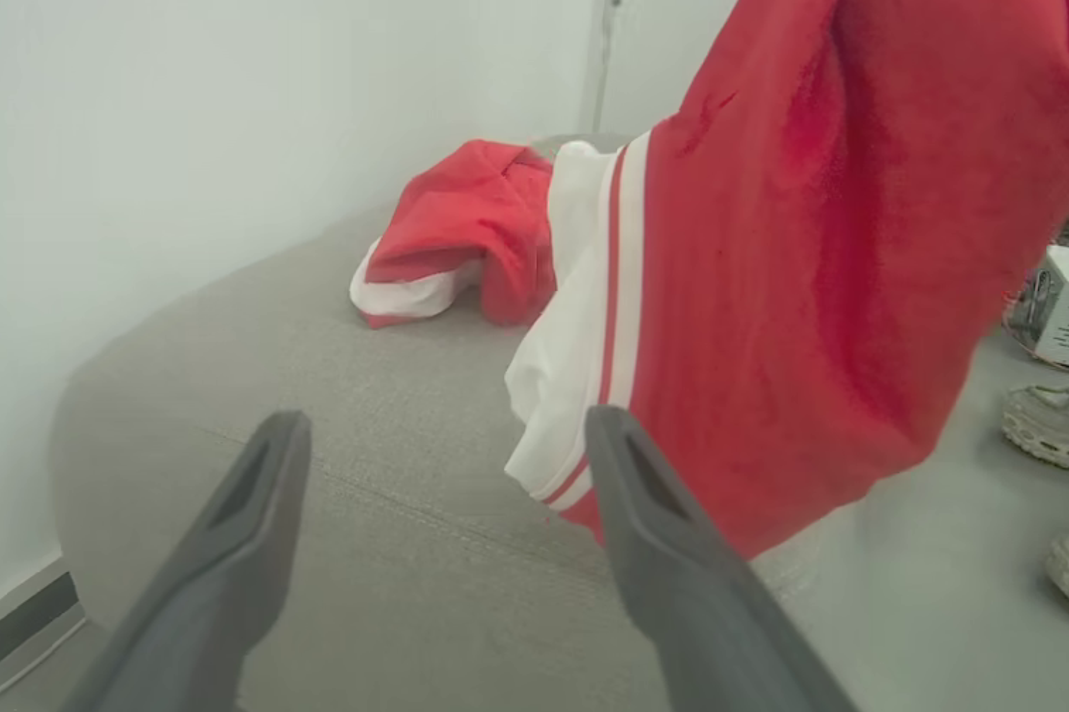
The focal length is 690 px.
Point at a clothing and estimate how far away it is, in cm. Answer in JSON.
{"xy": [801, 239], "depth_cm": 19.8}
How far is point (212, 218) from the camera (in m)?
0.76
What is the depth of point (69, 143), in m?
0.59
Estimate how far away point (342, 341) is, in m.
0.49
